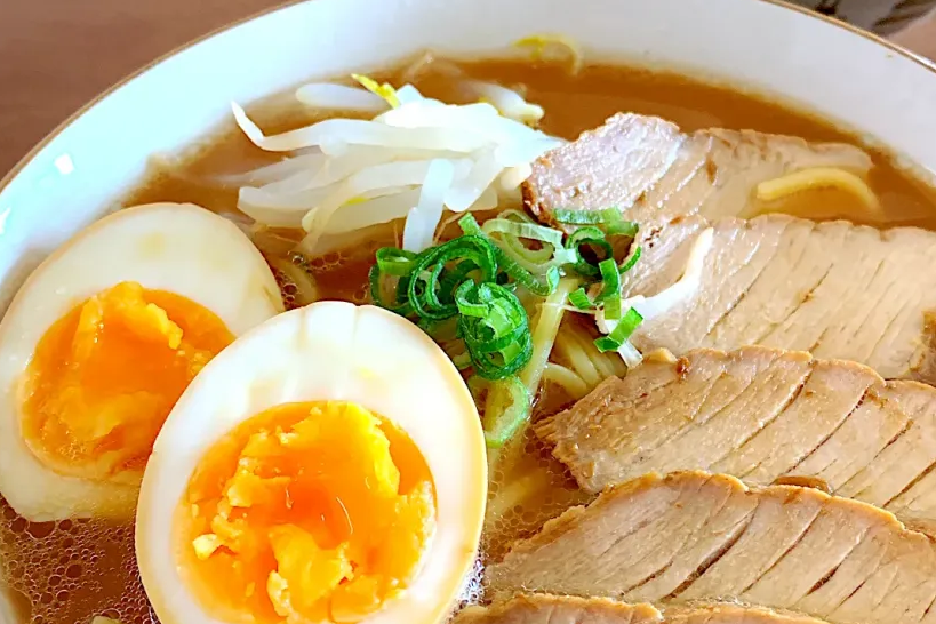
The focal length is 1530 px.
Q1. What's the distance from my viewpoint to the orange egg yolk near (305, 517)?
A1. The camera depth at the orange egg yolk near (305, 517) is 8.5 in.

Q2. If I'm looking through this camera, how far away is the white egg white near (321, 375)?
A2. The distance between the camera and the white egg white near (321, 375) comes out to 8.8 in.

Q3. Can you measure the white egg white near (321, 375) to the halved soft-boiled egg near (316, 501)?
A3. A string stretched from the white egg white near (321, 375) to the halved soft-boiled egg near (316, 501) would measure 0.8 in.

